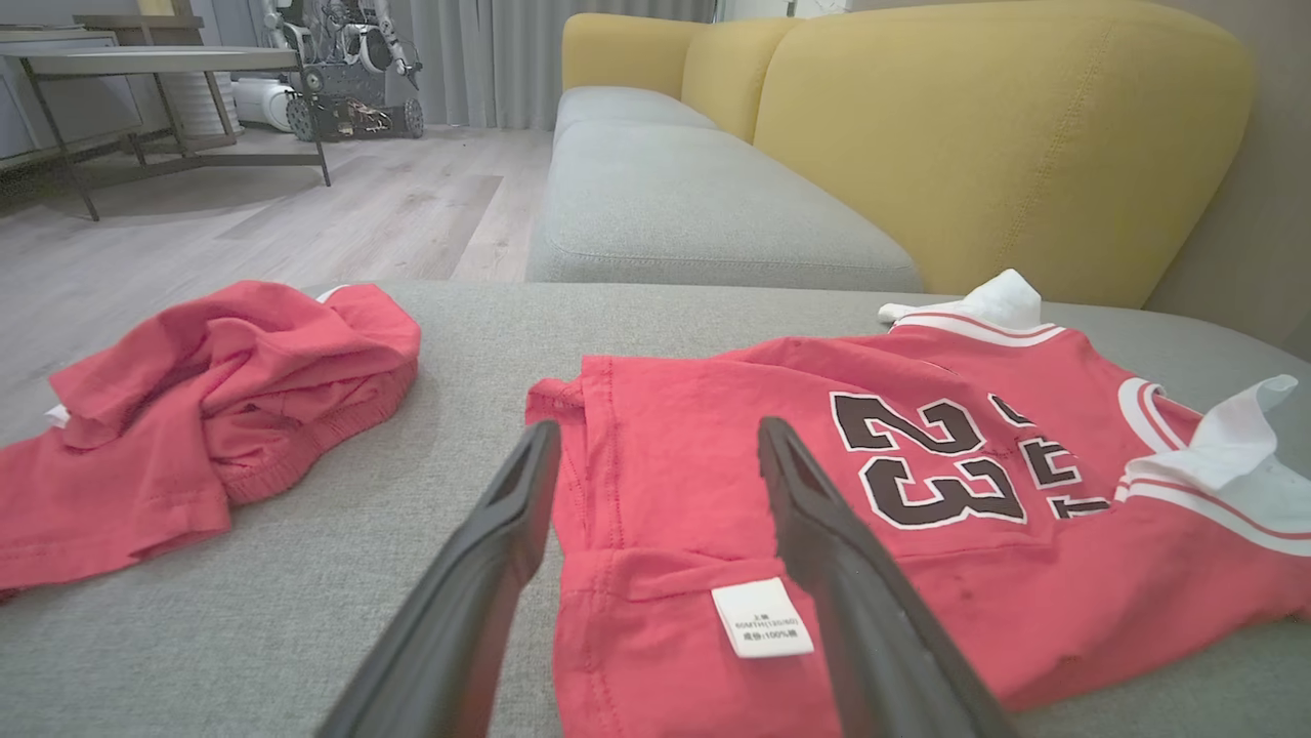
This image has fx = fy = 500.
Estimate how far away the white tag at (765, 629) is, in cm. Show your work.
Actual size ≈ 2.7 cm
Opposite edges: (746, 584), (777, 656)
Size in the image = √((777 - 746)² + (656 - 584)²) = 78 px
Distance = focal length · actual size / size in the image = 500 · 2.7 / 78 = 17.3 cm
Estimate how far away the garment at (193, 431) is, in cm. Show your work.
Actual size ≈ 9.0 cm
Opposite edges: (133, 329), (236, 504)
Size in the image = √((236 - 133)² + (504 - 329)²) = 203 px
Distance = focal length · actual size / size in the image = 500 · 9.0 / 203 = 22.2 cm
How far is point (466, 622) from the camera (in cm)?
6.4
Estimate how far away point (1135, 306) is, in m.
0.711
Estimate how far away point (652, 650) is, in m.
0.168
